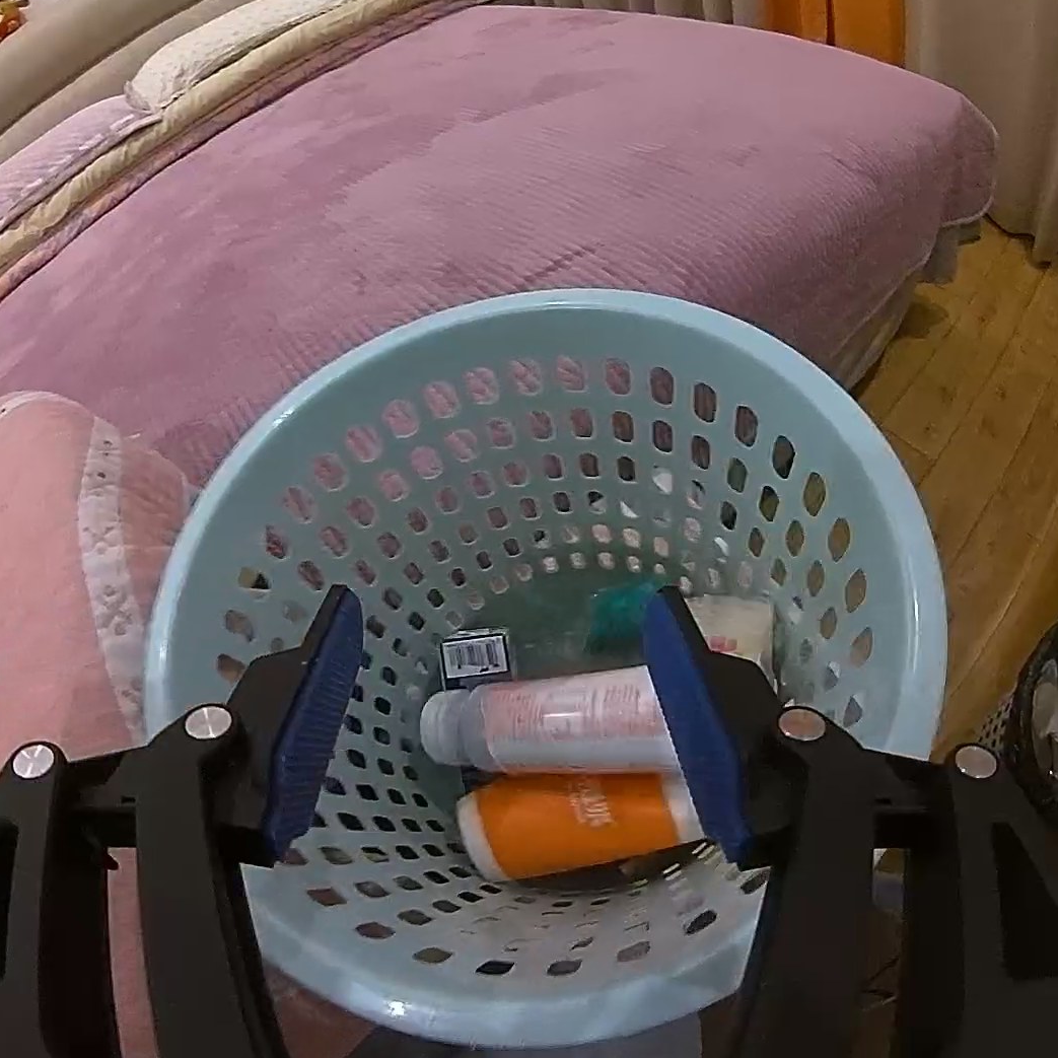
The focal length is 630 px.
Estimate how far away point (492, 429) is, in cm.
29.8
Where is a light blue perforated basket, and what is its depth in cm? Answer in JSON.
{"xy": [267, 493], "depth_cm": 24.9}
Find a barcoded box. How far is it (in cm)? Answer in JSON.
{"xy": [475, 658], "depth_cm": 32.7}
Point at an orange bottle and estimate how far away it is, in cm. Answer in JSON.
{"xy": [576, 819], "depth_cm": 24.9}
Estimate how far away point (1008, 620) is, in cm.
66.5
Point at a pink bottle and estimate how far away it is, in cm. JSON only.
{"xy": [561, 712], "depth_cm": 25.5}
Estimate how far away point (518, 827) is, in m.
0.253
